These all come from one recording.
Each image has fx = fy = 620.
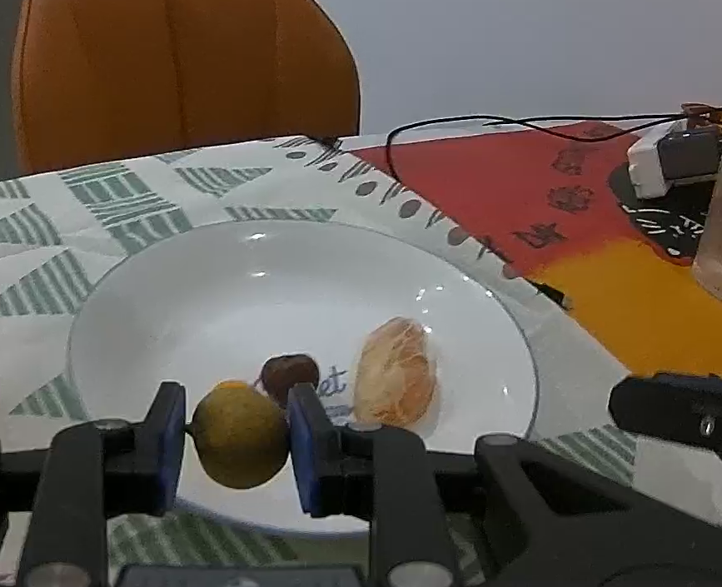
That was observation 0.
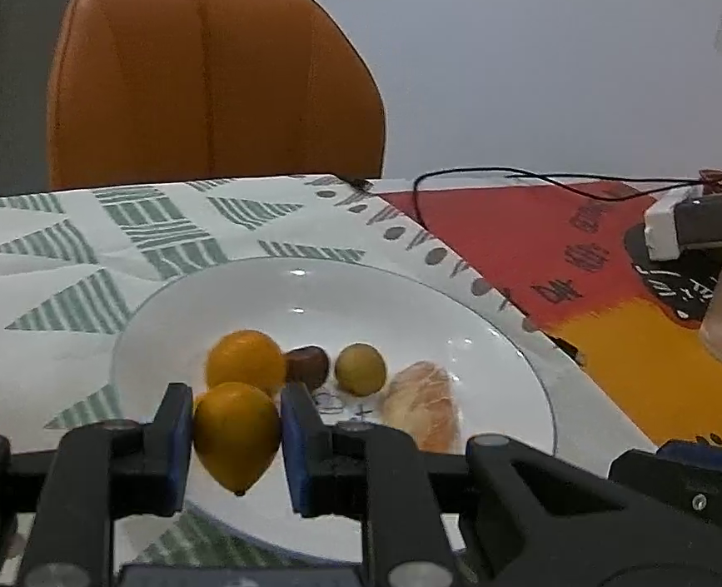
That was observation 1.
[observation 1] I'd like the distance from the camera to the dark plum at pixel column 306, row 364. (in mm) About 300 mm
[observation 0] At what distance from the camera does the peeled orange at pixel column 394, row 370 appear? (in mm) About 280 mm
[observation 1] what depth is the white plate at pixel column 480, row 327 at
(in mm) About 339 mm
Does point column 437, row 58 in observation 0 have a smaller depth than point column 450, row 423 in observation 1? No
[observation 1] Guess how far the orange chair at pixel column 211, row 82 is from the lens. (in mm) About 748 mm
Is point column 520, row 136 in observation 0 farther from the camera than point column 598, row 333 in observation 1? Yes
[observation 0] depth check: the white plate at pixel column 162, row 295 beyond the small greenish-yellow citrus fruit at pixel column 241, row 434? Yes
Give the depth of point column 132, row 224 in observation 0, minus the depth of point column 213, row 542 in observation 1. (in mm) 155 mm
